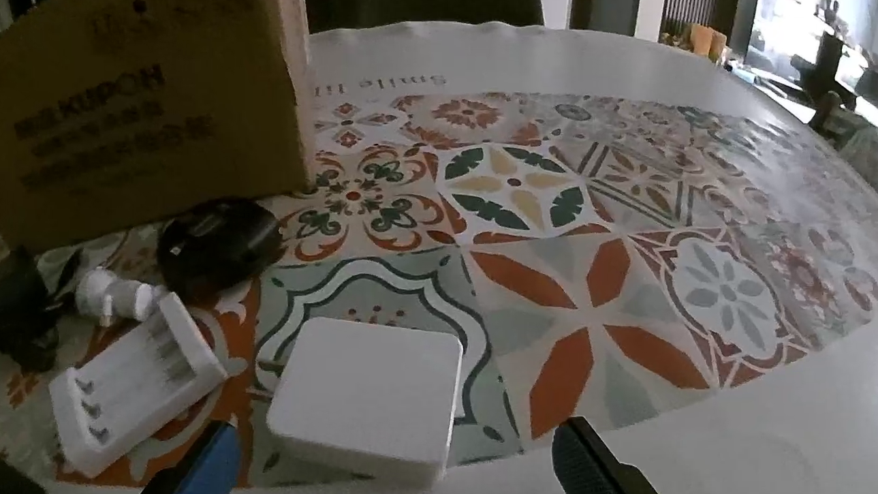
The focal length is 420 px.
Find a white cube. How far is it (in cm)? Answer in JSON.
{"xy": [364, 398], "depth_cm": 11.9}
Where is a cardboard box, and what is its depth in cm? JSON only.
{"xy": [152, 91], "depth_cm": 15.8}
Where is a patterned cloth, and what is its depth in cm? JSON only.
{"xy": [618, 260], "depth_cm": 18.3}
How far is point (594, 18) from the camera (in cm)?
248.7
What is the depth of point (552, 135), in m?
0.265
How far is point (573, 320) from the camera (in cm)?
16.2
